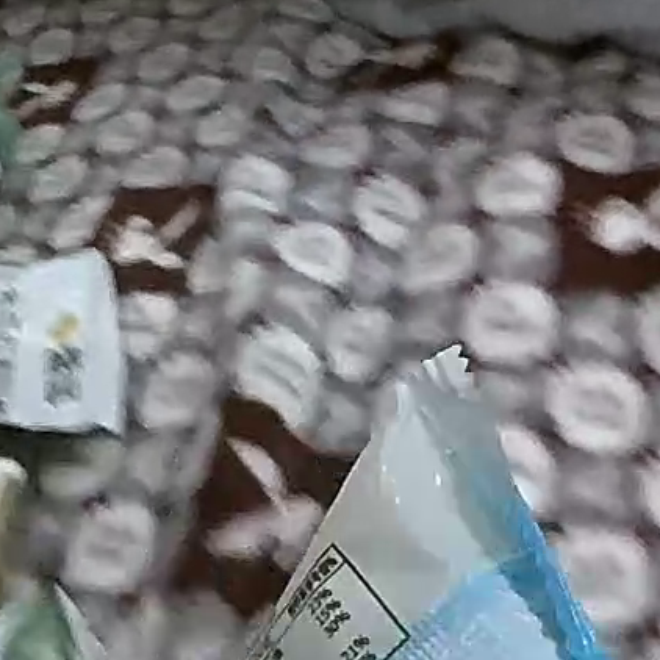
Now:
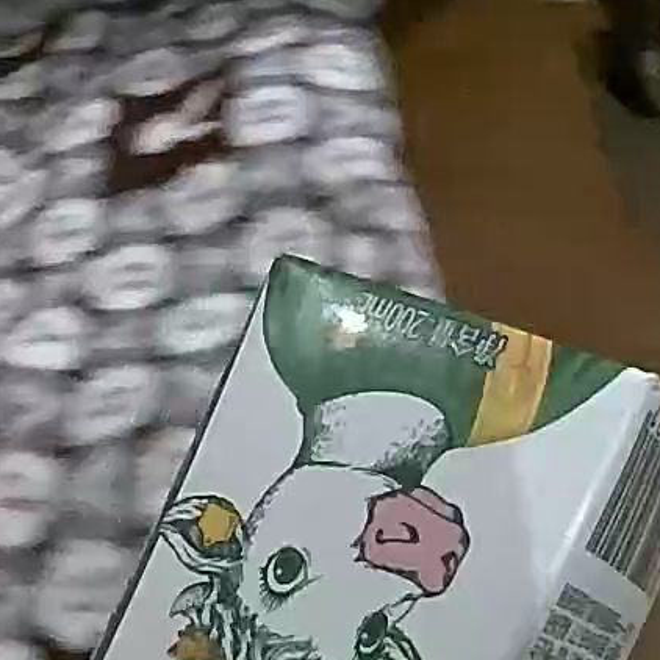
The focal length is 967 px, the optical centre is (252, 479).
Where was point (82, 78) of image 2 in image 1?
[495, 119]
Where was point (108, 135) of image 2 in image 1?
[555, 210]
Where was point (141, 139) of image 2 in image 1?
[596, 228]
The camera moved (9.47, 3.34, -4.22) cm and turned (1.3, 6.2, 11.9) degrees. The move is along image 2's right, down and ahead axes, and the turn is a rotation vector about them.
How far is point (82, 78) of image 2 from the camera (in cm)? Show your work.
Same point in image 1: (495, 119)
Lens distortion: too large to triangulate
Depth ≈ 36.0 cm
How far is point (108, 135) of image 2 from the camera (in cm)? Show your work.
Same point in image 1: (555, 210)
Lens distortion: too large to triangulate
Depth ≈ 33.0 cm
